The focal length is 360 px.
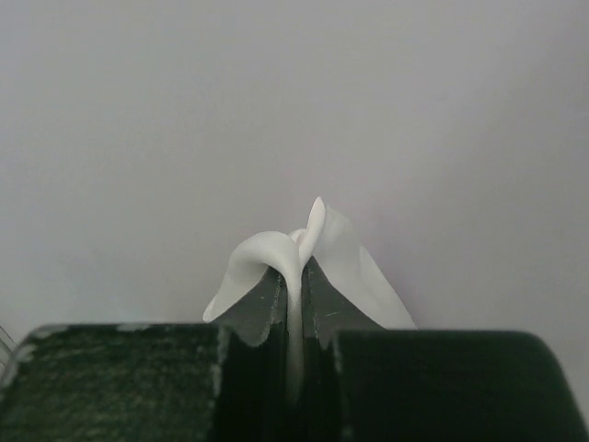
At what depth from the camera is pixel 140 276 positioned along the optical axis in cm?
39.1

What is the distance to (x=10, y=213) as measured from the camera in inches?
16.54

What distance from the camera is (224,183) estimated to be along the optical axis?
27.6 centimetres

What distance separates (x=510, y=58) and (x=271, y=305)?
0.545 ft

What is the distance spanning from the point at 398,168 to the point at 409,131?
2.4 cm

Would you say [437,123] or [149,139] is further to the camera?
[149,139]

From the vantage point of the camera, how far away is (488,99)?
0.596ft

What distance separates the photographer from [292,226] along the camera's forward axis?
0.275m

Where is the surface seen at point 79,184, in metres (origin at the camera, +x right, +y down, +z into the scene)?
(-0.210, -0.037, 0.342)

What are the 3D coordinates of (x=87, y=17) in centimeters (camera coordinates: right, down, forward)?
(-14.4, -14.1, 24.3)

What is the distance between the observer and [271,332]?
2.91 inches

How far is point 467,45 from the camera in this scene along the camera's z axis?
0.175m

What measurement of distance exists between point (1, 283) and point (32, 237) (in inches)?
7.71

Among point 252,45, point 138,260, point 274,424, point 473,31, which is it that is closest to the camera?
point 274,424

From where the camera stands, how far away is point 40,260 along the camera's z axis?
0.458 meters

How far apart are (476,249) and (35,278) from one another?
55.1 centimetres

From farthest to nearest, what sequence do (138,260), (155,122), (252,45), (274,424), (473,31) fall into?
(138,260), (155,122), (252,45), (473,31), (274,424)

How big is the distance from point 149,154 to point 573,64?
0.276 meters

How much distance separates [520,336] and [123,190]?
34.1 cm

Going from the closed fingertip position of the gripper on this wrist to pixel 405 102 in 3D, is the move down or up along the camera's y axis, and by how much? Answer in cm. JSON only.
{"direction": "up", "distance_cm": 8.3}

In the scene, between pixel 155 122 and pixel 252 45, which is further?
pixel 155 122

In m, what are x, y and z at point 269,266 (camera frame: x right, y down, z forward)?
(-0.011, 0.016, 0.134)

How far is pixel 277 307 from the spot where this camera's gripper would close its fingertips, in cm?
5.7

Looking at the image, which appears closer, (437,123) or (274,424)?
(274,424)

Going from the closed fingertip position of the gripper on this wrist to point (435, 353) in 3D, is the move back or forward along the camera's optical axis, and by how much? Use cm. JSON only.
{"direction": "back", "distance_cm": 11.6}

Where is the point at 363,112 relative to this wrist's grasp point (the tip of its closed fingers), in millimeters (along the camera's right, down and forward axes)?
(38, -81, 59)

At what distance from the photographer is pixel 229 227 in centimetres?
30.0
